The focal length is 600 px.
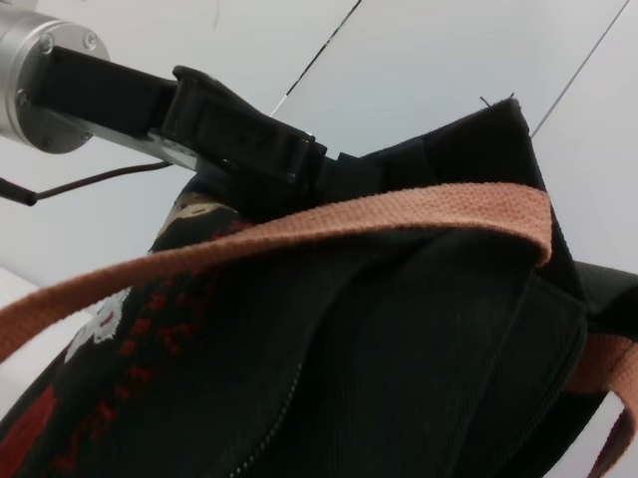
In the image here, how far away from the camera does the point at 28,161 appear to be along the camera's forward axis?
0.698 meters

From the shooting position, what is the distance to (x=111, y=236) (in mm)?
775

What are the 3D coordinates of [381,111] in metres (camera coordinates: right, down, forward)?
(0.068, -0.159, 0.741)

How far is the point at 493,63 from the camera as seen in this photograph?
2.321ft

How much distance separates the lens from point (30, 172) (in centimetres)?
70.3

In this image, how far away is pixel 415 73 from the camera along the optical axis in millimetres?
745

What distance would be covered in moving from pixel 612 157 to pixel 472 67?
0.667 ft

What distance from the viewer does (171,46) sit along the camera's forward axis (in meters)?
0.736

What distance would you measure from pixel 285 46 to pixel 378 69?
0.440 ft

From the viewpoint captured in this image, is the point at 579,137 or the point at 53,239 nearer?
the point at 579,137

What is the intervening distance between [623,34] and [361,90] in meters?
0.299

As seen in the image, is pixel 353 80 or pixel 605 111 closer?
pixel 605 111

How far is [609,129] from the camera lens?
24.08 inches

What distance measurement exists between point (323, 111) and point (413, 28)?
156 mm

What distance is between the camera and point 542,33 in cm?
69.8

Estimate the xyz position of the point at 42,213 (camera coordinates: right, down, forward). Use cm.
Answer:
(-33.9, -3.2, 72.9)
